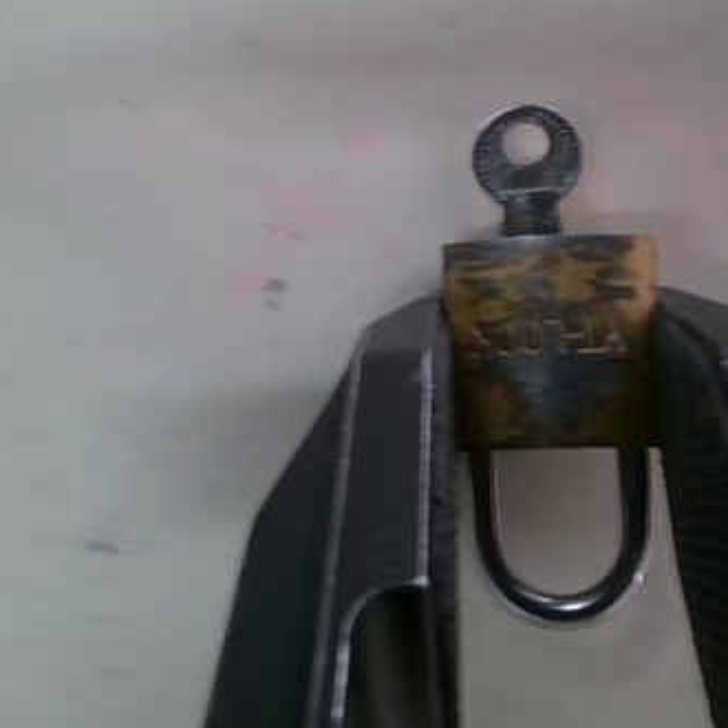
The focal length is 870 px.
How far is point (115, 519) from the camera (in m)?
0.100
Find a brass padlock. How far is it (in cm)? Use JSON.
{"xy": [554, 343], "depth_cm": 9.0}
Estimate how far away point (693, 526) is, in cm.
7.6
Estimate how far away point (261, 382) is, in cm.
10.3
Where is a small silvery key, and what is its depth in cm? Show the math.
Position in the image: (526, 168)
Opposite edges: (473, 170), (579, 170)
Size in the image = 579 - 473 = 106 px
Physical size: about 1.2 cm
Distance from the camera = focal length * physical size / size in the image = 870 * 1.2 / 106 = 9.8 cm
